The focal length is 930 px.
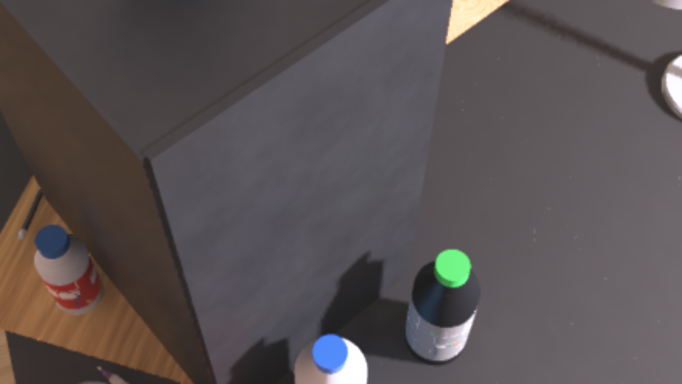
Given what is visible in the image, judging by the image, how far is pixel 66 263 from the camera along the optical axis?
889 mm

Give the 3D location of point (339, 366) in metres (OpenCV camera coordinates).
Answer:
(-0.001, 0.145, 0.787)

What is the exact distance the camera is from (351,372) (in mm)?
813

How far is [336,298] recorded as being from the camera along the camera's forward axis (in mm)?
889

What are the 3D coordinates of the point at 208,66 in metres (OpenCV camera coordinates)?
(-0.077, -0.073, 0.540)

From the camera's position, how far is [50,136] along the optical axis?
28.56 inches

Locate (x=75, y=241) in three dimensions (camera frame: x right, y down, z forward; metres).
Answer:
(-0.256, 0.047, 0.903)

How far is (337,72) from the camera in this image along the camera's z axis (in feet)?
1.917

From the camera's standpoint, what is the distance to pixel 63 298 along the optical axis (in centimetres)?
93.4

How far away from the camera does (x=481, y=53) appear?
1.151 m

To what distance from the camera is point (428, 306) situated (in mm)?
848

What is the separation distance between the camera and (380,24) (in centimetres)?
57.9
